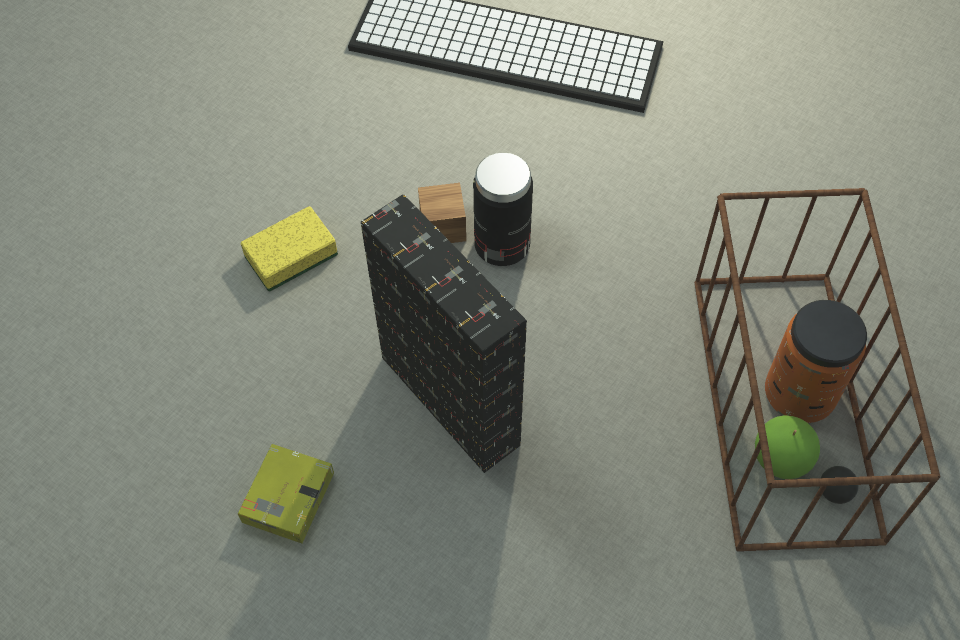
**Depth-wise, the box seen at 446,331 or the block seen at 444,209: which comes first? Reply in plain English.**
The box seen at 446,331 and the block seen at 444,209 differ in depth, and the closer of them is the box.

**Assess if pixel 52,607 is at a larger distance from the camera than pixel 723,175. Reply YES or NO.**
NO

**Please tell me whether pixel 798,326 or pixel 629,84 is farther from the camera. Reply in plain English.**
Checking pixel 798,326 against pixel 629,84, the farther from the camera turns out to be pixel 629,84.

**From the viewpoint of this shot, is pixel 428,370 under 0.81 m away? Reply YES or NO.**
NO

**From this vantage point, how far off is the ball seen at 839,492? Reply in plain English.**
From where the picture was taken, the ball seen at 839,492 is about 1.34 m away.

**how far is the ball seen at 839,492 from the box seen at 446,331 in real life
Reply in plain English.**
Between the box seen at 446,331 and the ball seen at 839,492, the distance is 0.49 m.

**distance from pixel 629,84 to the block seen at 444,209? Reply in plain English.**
From pixel 629,84 to the block seen at 444,209 it is 0.35 m.

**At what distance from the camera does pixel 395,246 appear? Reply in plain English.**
The depth at pixel 395,246 is 1.21 m.

